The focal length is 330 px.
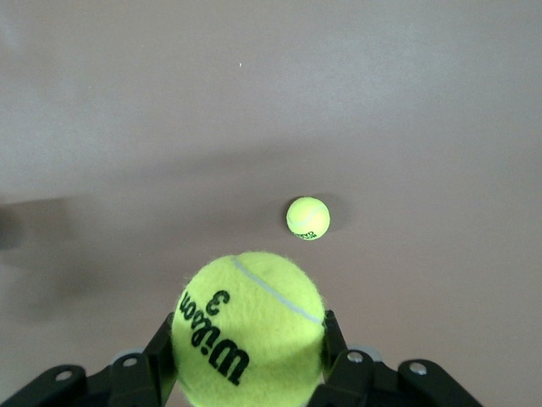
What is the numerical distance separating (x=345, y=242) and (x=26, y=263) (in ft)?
1.969

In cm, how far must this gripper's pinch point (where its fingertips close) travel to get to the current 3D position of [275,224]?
40.2

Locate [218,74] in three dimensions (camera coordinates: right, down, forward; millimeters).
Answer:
(-84, -202, 506)

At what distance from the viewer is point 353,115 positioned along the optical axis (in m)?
0.508

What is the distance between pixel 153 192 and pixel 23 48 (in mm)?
299

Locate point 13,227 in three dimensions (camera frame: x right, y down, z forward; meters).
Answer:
(-0.482, 0.042, 0.601)

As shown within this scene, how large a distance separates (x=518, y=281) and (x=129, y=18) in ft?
2.513

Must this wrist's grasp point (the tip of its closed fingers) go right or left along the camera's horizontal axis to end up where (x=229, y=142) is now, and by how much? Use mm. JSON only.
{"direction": "left", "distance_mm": 59}

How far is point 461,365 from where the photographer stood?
2.011ft

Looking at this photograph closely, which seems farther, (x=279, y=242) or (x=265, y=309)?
(x=279, y=242)

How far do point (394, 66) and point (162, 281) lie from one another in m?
0.535

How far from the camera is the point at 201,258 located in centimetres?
59.2

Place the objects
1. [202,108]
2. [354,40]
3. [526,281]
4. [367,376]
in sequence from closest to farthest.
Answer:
[367,376]
[354,40]
[202,108]
[526,281]

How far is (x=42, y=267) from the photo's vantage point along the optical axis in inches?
24.41

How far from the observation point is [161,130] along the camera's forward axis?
0.535m

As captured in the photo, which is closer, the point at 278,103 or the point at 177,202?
the point at 278,103

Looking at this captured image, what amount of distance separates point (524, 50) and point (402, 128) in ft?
0.636

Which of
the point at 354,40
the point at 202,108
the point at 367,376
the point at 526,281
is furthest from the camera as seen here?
the point at 526,281

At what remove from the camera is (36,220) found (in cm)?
59.4

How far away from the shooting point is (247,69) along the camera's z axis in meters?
0.501

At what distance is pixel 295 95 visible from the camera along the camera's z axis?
50.6 cm

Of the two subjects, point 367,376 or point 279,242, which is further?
point 279,242

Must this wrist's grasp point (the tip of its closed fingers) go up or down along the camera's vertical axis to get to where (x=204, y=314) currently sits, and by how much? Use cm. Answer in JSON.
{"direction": "up", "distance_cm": 1.9}

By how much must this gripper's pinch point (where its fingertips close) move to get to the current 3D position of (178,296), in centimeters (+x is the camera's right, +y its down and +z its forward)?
(-16.8, 11.3, 45.3)

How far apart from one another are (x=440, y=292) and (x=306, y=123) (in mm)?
379

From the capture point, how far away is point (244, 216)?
56.5 centimetres

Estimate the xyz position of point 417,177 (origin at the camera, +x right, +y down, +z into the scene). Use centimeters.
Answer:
(23.2, -4.4, 52.6)
